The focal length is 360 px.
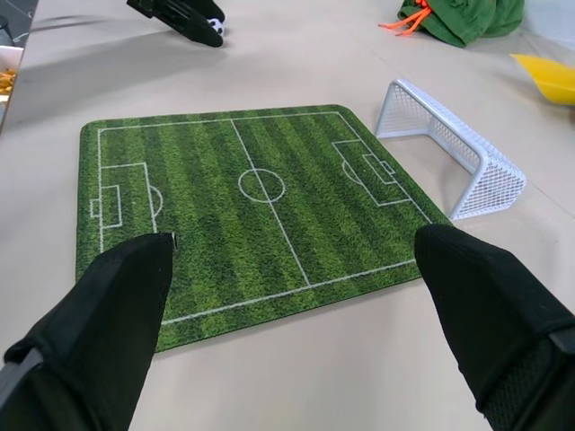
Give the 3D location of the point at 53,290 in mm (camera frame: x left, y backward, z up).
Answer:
(116, -179, -38)

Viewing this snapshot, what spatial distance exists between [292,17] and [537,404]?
578 mm

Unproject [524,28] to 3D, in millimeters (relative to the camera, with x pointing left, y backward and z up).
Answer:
(-454, -660, 350)

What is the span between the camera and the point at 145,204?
0.733 feet

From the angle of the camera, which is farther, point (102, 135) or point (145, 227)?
point (102, 135)

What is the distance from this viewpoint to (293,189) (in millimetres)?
252

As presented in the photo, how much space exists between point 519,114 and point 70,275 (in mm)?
453

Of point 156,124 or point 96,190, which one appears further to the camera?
point 156,124

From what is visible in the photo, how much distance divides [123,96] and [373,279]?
0.264 metres

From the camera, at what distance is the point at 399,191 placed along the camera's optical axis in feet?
0.867

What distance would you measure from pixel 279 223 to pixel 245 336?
0.078 metres

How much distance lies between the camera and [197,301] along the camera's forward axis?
7.15 inches

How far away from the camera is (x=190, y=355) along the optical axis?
164 millimetres

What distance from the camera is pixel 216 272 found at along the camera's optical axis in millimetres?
195

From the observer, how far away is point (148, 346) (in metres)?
0.084

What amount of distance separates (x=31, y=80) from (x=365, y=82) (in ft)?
1.084

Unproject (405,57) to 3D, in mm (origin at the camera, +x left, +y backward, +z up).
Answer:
(-166, -475, 213)

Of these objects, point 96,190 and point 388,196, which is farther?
point 388,196

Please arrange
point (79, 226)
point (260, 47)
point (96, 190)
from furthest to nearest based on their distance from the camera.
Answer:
point (260, 47)
point (96, 190)
point (79, 226)

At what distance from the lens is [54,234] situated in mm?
202

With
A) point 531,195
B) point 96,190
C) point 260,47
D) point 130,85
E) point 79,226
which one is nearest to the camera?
point 79,226

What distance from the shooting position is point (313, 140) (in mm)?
299

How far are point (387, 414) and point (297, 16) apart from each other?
21.51 inches
